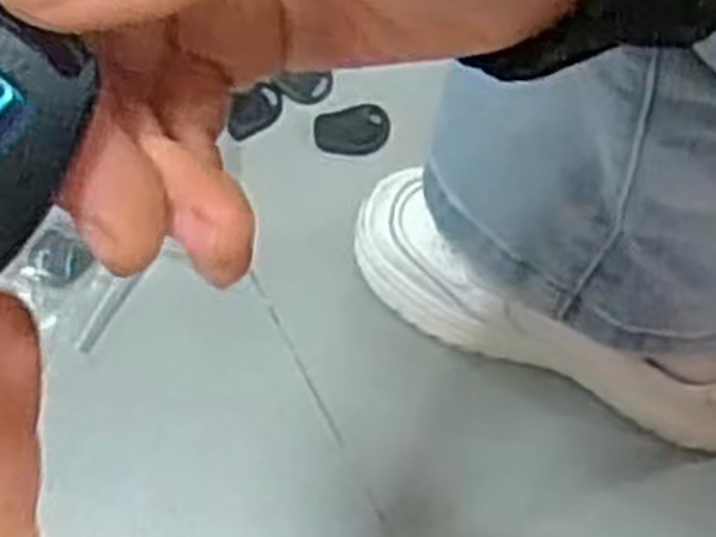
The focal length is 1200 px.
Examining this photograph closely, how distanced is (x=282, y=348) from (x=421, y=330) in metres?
0.081

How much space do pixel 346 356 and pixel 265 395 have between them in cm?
5.2

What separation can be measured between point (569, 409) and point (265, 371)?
0.578 ft

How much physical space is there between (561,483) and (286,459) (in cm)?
15.7

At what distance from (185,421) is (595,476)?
0.234 metres

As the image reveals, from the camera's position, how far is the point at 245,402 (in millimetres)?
661

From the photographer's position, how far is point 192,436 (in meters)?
0.651

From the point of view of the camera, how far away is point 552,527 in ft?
2.200

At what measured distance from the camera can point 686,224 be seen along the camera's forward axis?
469 mm

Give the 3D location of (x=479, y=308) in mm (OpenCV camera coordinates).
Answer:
(65, 22, 645)

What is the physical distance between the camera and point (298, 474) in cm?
65.7

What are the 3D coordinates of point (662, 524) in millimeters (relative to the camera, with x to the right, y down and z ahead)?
(171, 144, 676)

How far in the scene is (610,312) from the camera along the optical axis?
55.4cm

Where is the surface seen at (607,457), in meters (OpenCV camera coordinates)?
(0.142, 0.108, 0.685)

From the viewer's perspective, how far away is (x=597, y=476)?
2.239ft

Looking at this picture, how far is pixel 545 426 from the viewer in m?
0.686

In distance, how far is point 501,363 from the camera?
2.275ft
